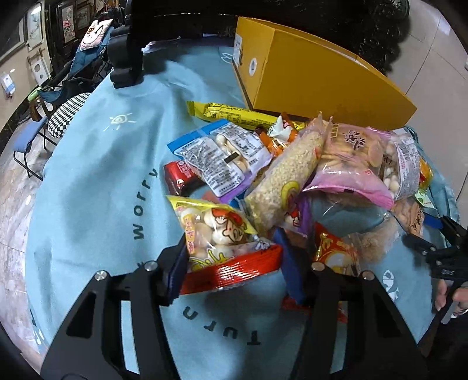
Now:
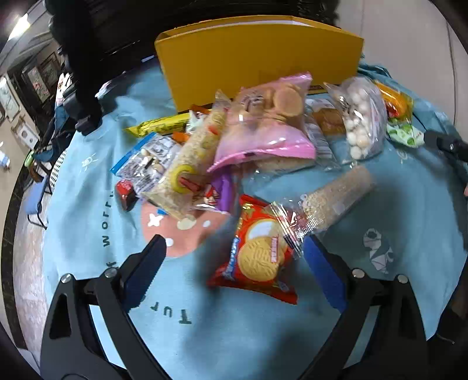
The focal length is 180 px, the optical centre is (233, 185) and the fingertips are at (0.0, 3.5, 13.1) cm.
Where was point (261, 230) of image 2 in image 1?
[336, 260]
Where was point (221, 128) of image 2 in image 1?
[321, 154]
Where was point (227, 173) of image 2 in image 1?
[307, 195]
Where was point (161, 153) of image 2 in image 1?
[246, 151]
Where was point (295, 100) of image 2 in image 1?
[380, 153]
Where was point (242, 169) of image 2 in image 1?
[316, 195]
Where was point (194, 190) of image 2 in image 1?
[289, 208]
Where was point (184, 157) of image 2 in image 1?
[293, 172]
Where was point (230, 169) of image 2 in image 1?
[308, 192]
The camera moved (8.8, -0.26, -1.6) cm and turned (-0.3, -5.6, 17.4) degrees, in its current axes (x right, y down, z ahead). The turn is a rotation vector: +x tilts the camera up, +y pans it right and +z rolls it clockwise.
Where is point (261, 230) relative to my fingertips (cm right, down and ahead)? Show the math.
Same point in image 1: (336, 260)
Lens distortion: too large to triangulate
Estimated depth ~ 12.2 cm
Right of the camera = (x - centre x) * depth / focal length = (261 - 233) * 12.2 / 180 = 1.9 cm
Down from the camera = (y - centre y) * depth / focal length = (230 - 185) * 12.2 / 180 = 3.0 cm
From the fingertips = (right, down, depth) - fingertips = (1.9, 3.0, 12.2) - (0.0, 3.5, 13.1) = (1.9, -0.5, -0.9) cm
If I closed now, would that point be between the fingertips? yes
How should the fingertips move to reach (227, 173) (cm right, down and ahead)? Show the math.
Same point in image 1: (307, 195)
Lens distortion: small
Without the rotation = (307, 195) rotated by (0.3, 5.6, -17.4) degrees = (328, 168)
Parallax in x = 328 - 227 = 101 px
Pixels from centre = 328 - 233 = 95 px
Depth = (focal length * move right - pixels from centre * move ahead) / parallax = (180 * 8.8 - 95 * (-1.6)) / 101 = (1584 - (-152)) / 101 = 1736 / 101 = 17.2 cm
Right of the camera = (x - centre x) * depth / focal length = (227 - 233) * 17.2 / 180 = -0.6 cm
Down from the camera = (y - centre y) * depth / focal length = (173 - 185) * 17.2 / 180 = -1.1 cm
From the fingertips = (right, down, depth) - fingertips = (-0.6, -1.1, 17.2) - (0.0, 3.5, 13.1) = (-0.6, -4.6, 4.1) cm
If I closed now, would that point be between the fingertips? no
